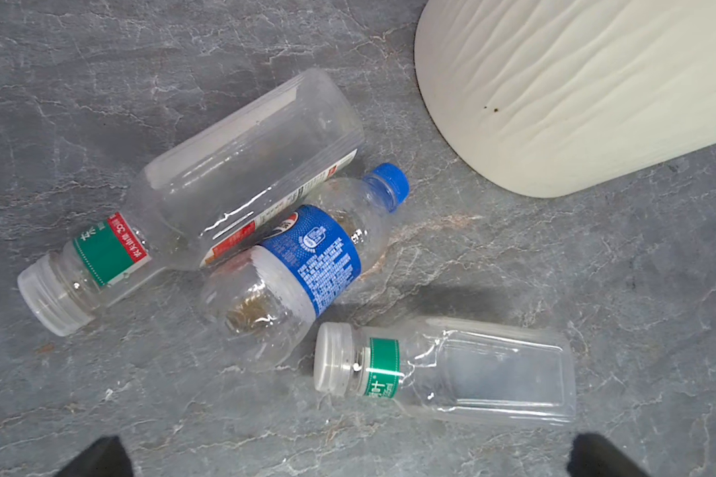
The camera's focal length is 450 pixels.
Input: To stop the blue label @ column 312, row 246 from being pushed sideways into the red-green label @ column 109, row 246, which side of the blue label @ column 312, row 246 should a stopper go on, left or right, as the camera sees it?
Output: left
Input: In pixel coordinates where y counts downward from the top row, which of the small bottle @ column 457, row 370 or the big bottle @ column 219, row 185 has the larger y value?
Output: the small bottle
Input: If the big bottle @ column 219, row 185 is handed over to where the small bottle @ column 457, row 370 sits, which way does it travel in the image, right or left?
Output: right
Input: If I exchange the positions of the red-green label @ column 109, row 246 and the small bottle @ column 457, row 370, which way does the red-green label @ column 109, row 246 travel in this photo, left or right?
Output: right
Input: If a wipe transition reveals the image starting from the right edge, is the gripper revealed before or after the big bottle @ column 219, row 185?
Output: before
